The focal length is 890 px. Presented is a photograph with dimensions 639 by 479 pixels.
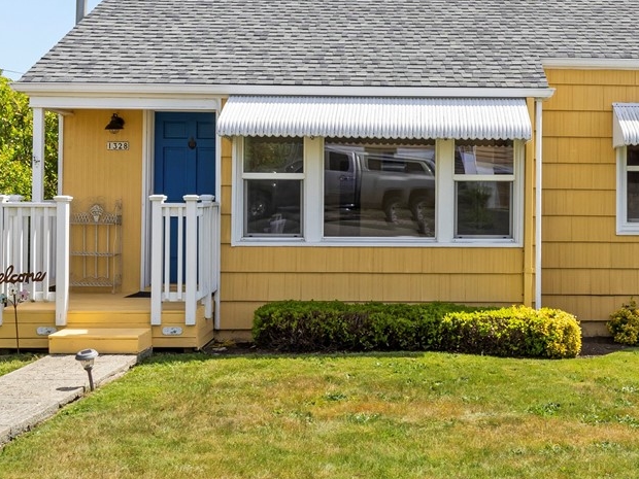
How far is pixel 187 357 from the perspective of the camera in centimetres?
1144

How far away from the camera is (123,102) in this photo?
1240cm

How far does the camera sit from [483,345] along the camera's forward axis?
11.4 metres

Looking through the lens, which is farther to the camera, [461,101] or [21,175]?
[21,175]

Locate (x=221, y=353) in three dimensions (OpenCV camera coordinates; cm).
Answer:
(-118, 138, 1175)

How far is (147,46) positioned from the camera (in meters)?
13.1

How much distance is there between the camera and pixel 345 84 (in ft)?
40.2

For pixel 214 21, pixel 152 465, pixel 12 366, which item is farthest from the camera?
pixel 214 21

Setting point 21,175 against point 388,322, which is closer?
point 388,322

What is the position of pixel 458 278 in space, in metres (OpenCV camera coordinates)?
(1.91, 0.52, 12.21)

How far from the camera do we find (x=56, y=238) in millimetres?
11985

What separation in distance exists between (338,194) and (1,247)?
4.23 m

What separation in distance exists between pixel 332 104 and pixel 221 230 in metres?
2.25

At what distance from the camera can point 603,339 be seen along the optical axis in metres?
12.6

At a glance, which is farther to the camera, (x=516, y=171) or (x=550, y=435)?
(x=516, y=171)

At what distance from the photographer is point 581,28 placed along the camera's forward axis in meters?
13.2

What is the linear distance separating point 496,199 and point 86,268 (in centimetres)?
584

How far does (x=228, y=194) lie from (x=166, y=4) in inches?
150

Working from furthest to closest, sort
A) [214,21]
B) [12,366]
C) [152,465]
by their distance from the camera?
[214,21] > [12,366] > [152,465]

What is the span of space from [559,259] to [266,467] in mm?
7090

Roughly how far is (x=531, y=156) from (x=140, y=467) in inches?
283

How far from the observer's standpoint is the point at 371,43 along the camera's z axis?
13.2 meters

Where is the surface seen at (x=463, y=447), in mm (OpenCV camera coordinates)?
(1169, 1635, 7296)
